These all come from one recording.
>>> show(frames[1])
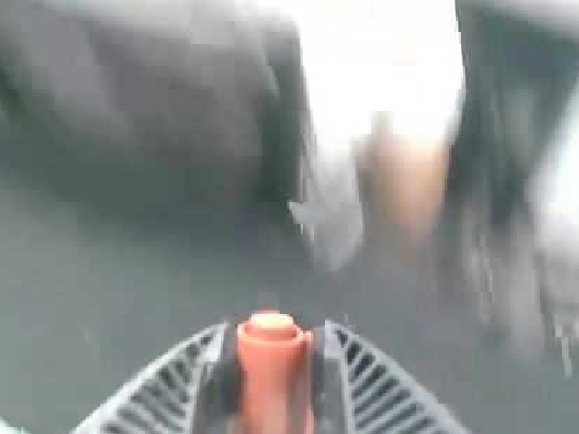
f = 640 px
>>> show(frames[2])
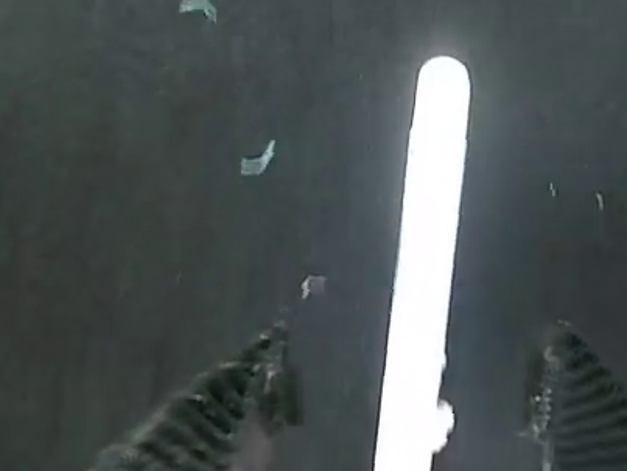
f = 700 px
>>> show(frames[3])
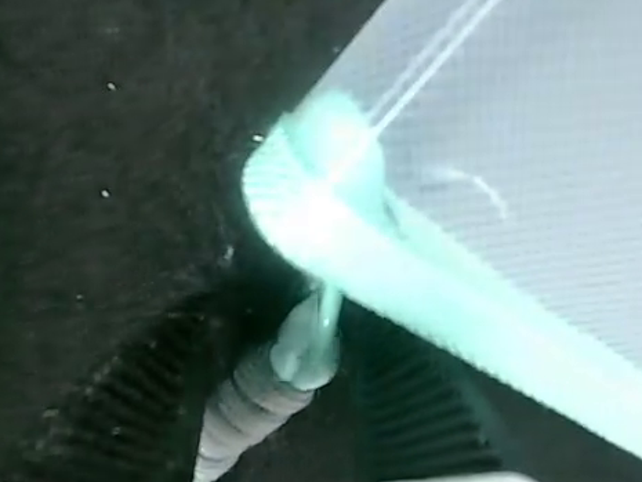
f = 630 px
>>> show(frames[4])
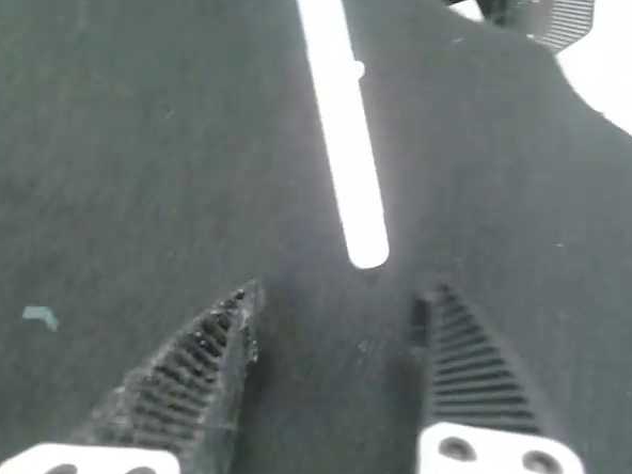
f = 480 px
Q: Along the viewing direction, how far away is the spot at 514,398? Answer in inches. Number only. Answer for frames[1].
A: 17
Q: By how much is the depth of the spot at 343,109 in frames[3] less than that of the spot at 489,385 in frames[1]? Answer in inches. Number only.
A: 13
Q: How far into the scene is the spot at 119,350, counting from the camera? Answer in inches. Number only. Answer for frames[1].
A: 16
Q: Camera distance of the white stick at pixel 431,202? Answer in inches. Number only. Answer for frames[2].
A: 6
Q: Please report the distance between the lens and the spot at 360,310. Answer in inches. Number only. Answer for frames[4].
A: 6
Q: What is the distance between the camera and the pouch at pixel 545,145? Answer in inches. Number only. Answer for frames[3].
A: 4
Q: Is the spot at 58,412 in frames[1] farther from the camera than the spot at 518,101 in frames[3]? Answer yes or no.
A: yes
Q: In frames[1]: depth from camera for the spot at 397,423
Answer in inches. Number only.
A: 4
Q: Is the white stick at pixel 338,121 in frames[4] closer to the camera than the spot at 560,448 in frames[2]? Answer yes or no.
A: no
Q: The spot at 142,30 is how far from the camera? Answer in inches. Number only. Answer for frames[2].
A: 6
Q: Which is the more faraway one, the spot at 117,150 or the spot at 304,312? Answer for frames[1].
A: spot at 117,150
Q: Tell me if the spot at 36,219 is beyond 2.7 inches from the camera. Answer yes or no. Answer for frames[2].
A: yes
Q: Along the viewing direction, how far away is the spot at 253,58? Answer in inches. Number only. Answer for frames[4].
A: 6
